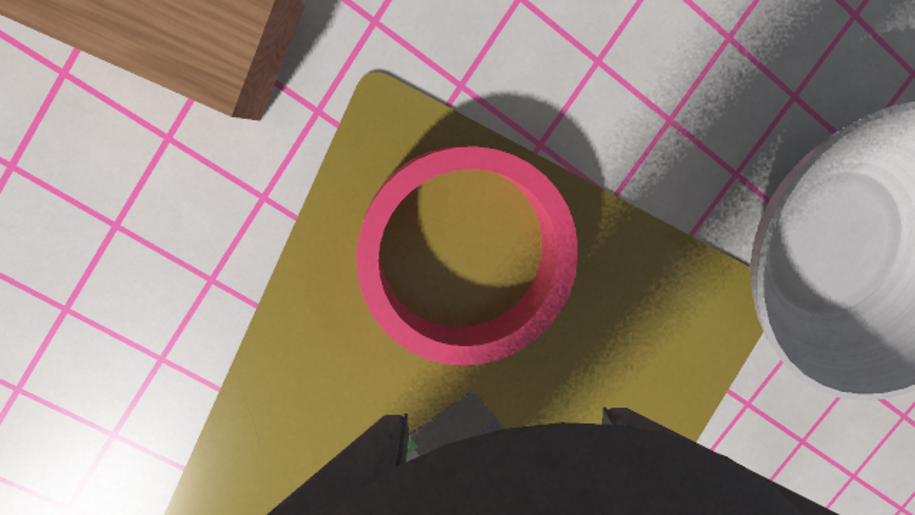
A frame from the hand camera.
Projected onto the approach axis, the distance from the fingertips to the roll of tape near (501, 328) comes to one hundred twenty-seven millimetres.
The spot at pixel (212, 268) lies ahead of the gripper tips, along the gripper axis, by one hundred twenty-nine millimetres.
Relative to the end effector, the bowl near (844, 261) falls on the right.
The bowl near (844, 261) lies ahead of the gripper tips, along the gripper axis, by one hundred fifty-six millimetres.
To touch the spot at pixel (325, 0), the robot must shift its gripper sixty-two millimetres to the left, one hundred eight millimetres up and one hundred thirty-eight millimetres forward.
